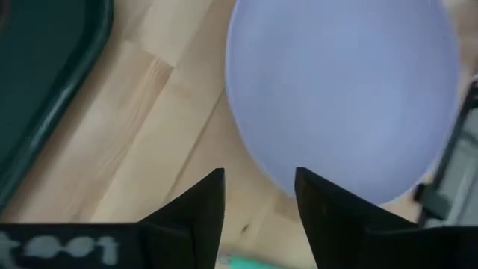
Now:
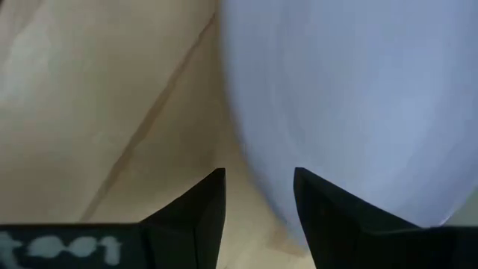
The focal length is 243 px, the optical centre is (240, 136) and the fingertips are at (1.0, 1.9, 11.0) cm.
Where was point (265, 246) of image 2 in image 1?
[273, 211]
